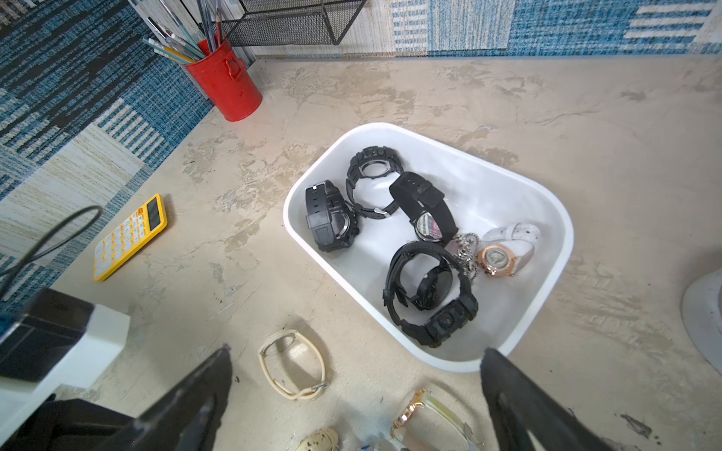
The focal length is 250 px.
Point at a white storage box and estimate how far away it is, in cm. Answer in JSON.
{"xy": [492, 198], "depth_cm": 25.2}
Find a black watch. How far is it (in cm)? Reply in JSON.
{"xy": [322, 199], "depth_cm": 26.4}
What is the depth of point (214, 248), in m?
0.376
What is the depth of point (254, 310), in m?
0.307
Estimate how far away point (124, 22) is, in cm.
49.9
